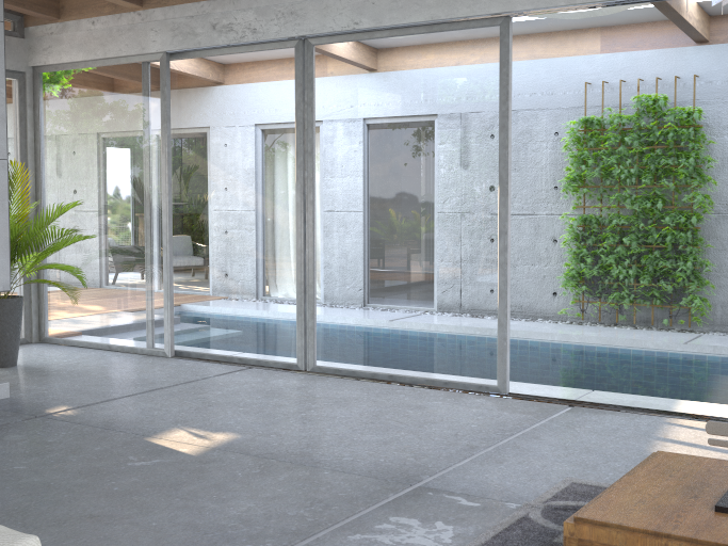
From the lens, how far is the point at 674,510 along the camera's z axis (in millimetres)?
3237

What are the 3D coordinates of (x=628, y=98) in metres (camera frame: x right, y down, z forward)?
(2.94, -1.94, 10.39)

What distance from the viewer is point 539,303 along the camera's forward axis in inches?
438

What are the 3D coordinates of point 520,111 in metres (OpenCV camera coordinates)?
(1.86, -1.91, 11.11)

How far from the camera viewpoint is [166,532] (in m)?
4.09

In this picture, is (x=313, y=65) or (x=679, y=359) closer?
(x=313, y=65)

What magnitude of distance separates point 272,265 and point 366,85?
5.67ft

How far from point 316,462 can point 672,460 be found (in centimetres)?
202

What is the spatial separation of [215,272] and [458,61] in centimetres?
292

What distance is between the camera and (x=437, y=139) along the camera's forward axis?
23.2 feet

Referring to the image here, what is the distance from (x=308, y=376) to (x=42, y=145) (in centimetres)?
388

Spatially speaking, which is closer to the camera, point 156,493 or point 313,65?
point 156,493

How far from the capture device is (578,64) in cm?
1069

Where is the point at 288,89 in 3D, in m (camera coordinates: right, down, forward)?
(-0.62, -1.52, 7.83)

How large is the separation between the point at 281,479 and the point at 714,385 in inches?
165

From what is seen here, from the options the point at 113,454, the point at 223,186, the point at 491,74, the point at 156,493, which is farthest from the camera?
the point at 223,186

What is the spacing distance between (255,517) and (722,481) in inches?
78.8

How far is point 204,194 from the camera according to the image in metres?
8.42

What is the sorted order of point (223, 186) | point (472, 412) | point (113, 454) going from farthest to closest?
point (223, 186) > point (472, 412) > point (113, 454)

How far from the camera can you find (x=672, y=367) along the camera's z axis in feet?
27.4

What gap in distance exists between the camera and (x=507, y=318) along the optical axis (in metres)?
6.86

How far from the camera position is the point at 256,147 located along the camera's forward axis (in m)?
8.05

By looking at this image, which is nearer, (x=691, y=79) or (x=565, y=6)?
(x=565, y=6)
